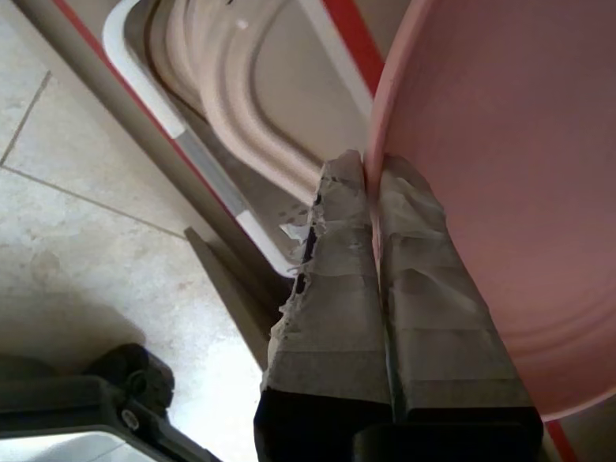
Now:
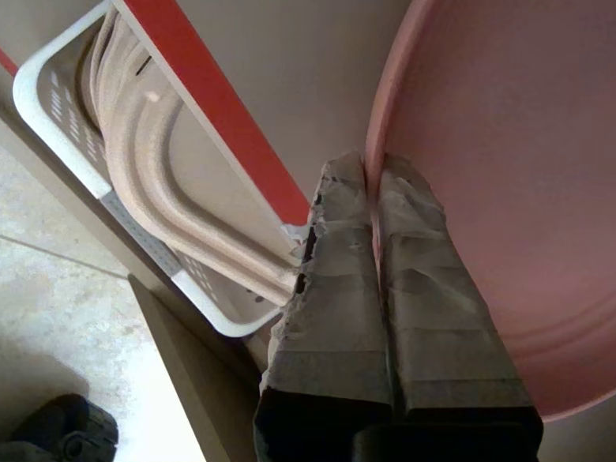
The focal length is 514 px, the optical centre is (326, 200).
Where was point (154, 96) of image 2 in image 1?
[243, 24]
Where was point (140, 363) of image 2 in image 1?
[191, 319]
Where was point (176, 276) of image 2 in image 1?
[240, 216]
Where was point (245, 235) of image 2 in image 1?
[317, 158]
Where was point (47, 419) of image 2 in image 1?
[111, 364]
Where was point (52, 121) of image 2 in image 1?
[136, 63]
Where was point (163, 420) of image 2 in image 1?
[213, 374]
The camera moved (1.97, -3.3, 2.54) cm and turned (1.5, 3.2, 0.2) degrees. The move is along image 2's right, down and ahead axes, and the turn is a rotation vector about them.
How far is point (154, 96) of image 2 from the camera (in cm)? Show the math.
Match in image 1: (243, 24)
Lens distortion: small
Without the rotation = (243, 24) rotated by (-1.5, -3.2, -0.2) degrees = (213, 37)
Disparity in x = 213 − 154 = 59 px
Pixels from centre = 213 − 326 = -113 px
Depth = (focal length × move right − pixels from centre × move ahead) ÷ disparity = (514 × 1.97 − (-113) × 2.54) ÷ 59 = (1012.58 − (-287.02)) ÷ 59 = 1299.6 ÷ 59 = 22.0 cm
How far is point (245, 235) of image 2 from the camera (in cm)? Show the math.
Match in image 1: (317, 158)
Lens distortion: small
Without the rotation = (317, 158) rotated by (-1.5, -3.2, -0.2) degrees = (288, 172)
Disparity in y = 172 − 235 = -63 px
Pixels from centre = 172 − 200 = -28 px
Depth = (focal length × move down − pixels from centre × move ahead) ÷ disparity = (514 × (-3.3) − (-28) × 2.54) ÷ (-63) = (-1696.2 − (-71.12)) ÷ (-63) = -1625.08 ÷ (-63) = 25.8 cm
